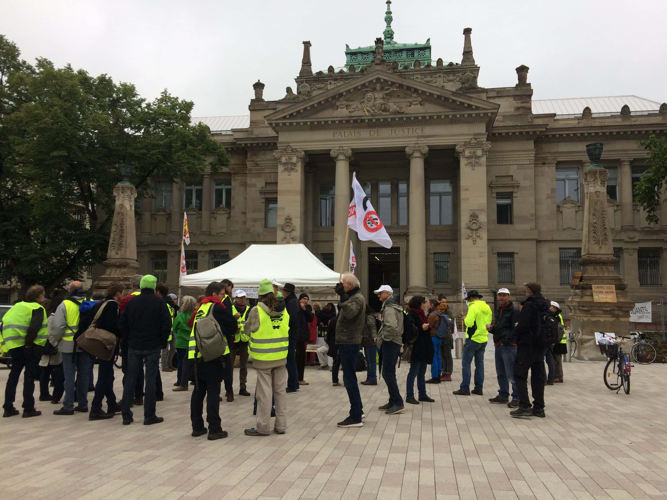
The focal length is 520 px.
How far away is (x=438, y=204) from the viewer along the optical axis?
35781 millimetres

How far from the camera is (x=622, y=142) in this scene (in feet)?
114

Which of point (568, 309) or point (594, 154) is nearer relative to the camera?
point (594, 154)

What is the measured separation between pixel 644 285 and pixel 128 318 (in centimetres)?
3496

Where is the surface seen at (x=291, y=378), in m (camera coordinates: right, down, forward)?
(-0.87, 2.70, 10.86)

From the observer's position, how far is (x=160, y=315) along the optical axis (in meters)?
8.30

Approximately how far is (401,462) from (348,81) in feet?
95.1

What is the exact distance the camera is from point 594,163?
20719mm

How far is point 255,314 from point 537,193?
32005mm

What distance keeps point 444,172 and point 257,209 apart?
13551mm

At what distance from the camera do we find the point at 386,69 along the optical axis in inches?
1384

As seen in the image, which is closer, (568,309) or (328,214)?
(568,309)

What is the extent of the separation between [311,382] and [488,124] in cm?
2451

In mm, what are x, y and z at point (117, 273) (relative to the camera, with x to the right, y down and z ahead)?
(-8344, 912, 20047)

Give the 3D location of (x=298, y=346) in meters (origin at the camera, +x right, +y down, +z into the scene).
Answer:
(-0.81, 2.26, 12.09)

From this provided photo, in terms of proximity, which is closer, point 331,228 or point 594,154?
point 594,154

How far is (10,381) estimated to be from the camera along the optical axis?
28.9ft

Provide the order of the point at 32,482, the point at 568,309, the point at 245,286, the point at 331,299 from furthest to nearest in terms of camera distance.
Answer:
the point at 331,299 → the point at 568,309 → the point at 245,286 → the point at 32,482

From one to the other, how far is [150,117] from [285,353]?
27.4 metres

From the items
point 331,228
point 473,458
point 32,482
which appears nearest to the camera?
point 32,482

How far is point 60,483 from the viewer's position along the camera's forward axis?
5.31m

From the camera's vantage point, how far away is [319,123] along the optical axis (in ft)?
107

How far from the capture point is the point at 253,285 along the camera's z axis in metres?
16.9
